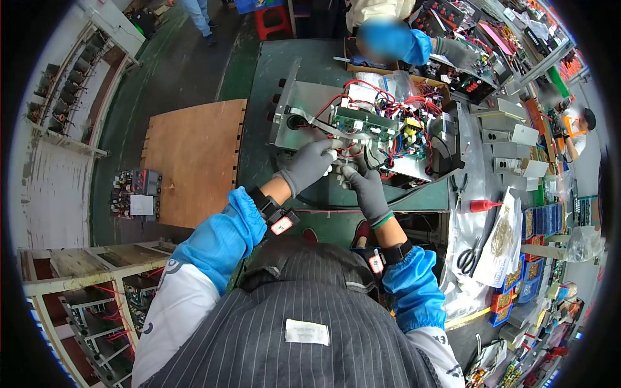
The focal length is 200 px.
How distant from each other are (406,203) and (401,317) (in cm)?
38.6

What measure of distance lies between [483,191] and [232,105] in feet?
5.217

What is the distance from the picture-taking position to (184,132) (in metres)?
1.262

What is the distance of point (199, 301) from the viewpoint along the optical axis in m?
0.212

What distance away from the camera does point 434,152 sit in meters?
0.448

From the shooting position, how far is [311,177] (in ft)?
1.167

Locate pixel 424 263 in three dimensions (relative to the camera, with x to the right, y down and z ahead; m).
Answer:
(0.222, 0.138, 0.325)

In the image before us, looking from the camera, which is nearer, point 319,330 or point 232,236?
point 319,330

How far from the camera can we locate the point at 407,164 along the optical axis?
17.35 inches

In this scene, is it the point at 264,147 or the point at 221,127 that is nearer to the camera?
the point at 264,147

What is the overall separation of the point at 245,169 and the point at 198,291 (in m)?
0.470

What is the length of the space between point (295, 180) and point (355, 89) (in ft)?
0.840

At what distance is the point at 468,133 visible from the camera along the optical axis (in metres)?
0.621

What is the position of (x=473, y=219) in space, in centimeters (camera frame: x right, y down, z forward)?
(57.7, 9.2, 52.2)

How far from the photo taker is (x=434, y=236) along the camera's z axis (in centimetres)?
68.1

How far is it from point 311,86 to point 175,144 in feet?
4.274

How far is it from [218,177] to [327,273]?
3.594 ft

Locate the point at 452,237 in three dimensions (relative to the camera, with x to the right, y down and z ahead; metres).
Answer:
(0.520, 0.162, 0.578)

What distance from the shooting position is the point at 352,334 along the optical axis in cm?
19.3

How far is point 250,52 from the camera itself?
1484 mm

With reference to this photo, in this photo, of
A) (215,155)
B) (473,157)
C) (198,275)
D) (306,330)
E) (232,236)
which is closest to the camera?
(306,330)

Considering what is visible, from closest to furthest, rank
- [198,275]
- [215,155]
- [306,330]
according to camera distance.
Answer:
[306,330] → [198,275] → [215,155]

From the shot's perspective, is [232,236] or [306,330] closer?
[306,330]
